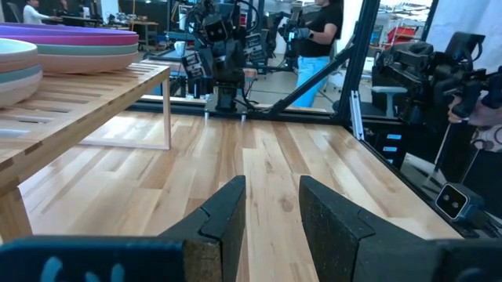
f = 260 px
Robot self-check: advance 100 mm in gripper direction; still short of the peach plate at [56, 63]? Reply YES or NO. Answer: YES
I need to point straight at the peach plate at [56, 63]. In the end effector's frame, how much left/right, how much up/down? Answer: 9.8 in left, 1.7 in up
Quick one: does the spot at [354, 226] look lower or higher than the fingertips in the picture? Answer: lower
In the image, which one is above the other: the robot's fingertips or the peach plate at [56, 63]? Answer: the peach plate at [56, 63]
